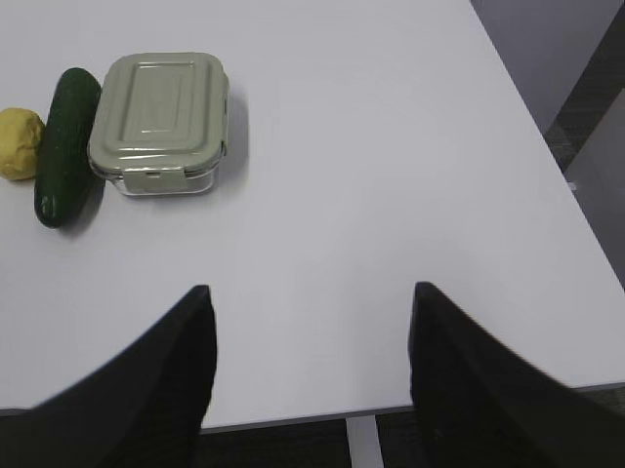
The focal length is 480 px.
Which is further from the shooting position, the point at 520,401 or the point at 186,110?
the point at 186,110

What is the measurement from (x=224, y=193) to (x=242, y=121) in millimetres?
89

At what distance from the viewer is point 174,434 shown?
0.288 feet

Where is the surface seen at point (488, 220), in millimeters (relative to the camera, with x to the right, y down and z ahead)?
(149, 4, 413)

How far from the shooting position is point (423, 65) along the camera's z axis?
526 mm

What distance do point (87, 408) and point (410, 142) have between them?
422 millimetres

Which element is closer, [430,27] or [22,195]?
[22,195]

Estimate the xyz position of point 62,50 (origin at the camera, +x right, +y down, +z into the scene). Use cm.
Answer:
(-26.9, -17.8, 51.7)

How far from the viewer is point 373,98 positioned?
49.4cm

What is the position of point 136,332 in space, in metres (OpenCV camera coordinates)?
(-0.128, 0.084, 0.345)

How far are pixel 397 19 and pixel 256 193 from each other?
0.303 meters

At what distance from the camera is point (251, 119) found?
470 mm

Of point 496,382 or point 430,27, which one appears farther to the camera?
point 430,27

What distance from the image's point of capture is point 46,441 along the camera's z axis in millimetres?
60

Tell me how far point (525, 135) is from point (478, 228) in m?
0.131

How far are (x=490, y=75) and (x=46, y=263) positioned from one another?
18.27 inches

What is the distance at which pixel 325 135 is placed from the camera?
0.462m

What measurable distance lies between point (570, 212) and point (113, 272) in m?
0.385

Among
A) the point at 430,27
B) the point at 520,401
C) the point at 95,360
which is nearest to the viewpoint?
the point at 520,401

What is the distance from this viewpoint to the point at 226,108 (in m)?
0.411

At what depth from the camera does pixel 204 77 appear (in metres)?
0.418

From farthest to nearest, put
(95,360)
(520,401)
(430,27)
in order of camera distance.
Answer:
(430,27)
(95,360)
(520,401)

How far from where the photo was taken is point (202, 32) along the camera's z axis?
21.42 inches
